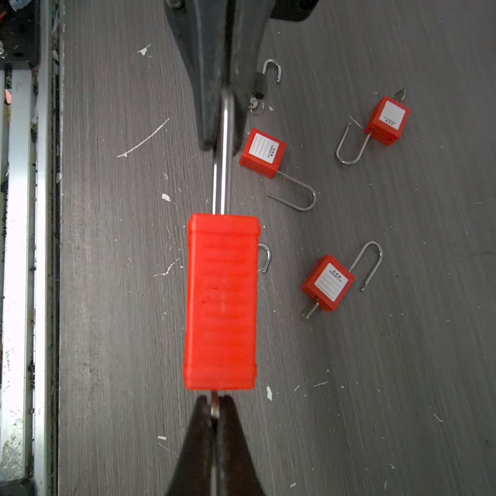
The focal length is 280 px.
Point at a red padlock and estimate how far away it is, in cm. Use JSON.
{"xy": [329, 281], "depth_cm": 30.2}
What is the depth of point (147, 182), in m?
0.33
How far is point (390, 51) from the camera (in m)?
0.40
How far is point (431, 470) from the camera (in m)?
0.29
